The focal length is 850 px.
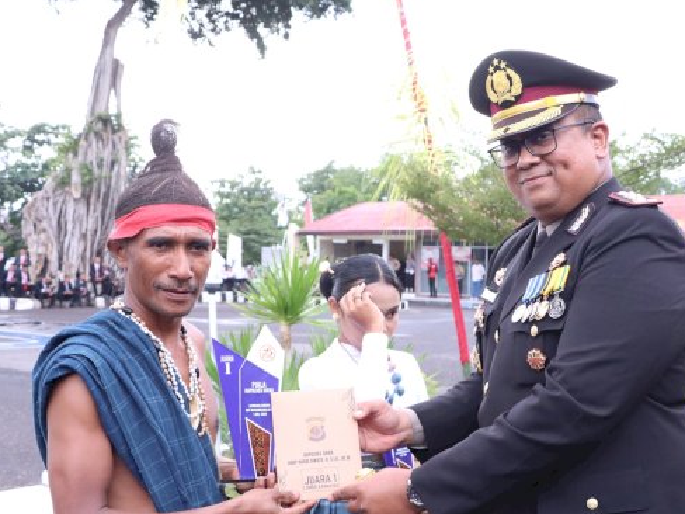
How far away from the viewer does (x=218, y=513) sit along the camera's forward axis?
179 cm

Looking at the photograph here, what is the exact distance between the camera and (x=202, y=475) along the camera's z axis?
1.88 m

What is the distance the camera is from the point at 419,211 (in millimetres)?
8085

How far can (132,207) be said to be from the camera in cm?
201

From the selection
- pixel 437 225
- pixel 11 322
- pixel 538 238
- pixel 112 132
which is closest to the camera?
pixel 538 238

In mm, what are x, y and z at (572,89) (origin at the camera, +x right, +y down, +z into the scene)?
(564, -412, 2074)

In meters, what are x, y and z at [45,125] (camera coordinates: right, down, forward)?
(-12.90, -5.70, 37.31)

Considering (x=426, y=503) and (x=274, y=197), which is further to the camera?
(x=274, y=197)

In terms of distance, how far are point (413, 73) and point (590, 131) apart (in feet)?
14.0

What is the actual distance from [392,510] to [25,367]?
37.4 feet

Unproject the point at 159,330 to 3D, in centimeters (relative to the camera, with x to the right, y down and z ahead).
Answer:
(-44, 18, 206)

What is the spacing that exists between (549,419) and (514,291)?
450 millimetres

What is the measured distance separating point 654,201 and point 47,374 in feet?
4.74

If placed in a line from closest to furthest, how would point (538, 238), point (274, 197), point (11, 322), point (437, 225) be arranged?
point (538, 238), point (437, 225), point (11, 322), point (274, 197)

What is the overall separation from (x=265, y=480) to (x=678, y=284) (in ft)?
3.64

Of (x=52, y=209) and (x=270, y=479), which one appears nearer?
(x=270, y=479)

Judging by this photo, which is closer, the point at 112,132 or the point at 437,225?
the point at 437,225

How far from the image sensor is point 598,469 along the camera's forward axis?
1.88m

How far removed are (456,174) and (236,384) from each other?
18.3ft

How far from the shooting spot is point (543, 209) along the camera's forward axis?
6.97ft

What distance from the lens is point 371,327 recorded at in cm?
299

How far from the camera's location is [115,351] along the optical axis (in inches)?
72.2

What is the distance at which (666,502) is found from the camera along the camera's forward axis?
1.86 m
